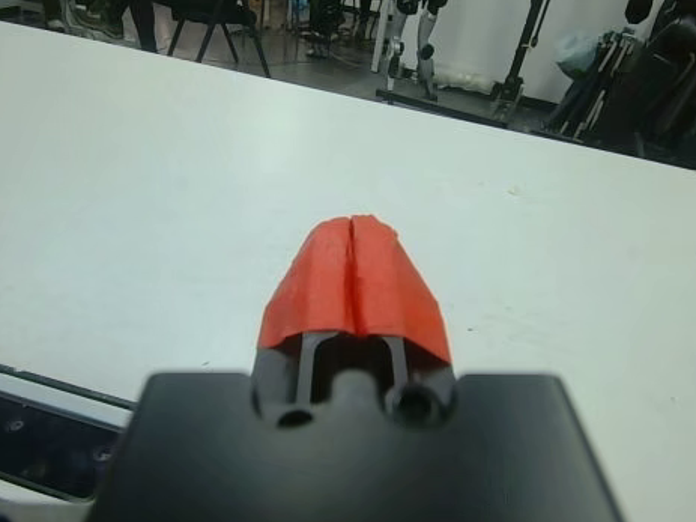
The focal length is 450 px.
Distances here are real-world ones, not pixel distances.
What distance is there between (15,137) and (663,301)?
54.8cm

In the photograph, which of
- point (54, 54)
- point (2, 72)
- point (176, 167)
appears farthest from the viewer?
point (54, 54)

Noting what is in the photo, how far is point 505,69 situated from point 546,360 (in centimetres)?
353.2

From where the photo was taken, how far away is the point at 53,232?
0.292 metres

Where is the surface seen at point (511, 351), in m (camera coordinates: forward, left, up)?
(0.261, -0.096, -0.053)

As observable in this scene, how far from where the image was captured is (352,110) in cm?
58.5

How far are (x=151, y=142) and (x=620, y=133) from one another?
195.5 centimetres

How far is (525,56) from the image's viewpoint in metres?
3.192

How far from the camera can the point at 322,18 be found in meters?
4.149

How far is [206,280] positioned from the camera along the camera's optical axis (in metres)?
0.274

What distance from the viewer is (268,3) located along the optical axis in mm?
4052

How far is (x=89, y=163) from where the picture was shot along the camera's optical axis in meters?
0.375

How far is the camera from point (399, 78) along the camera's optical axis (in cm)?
336.2

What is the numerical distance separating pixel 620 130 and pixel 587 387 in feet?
6.411

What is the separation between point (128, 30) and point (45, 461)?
345.7 centimetres

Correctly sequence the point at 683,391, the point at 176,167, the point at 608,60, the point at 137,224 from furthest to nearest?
the point at 608,60 > the point at 176,167 > the point at 137,224 > the point at 683,391

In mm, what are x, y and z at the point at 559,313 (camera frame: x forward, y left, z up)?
(295, -140, -35)

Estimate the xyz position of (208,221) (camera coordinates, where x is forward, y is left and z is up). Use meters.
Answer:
(0.327, 0.102, 0.028)

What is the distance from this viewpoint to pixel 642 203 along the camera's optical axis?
0.462m

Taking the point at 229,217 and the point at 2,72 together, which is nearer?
the point at 229,217

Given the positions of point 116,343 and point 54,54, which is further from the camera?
point 54,54

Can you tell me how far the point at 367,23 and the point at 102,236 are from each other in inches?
172.78

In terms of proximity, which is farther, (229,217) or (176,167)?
(176,167)
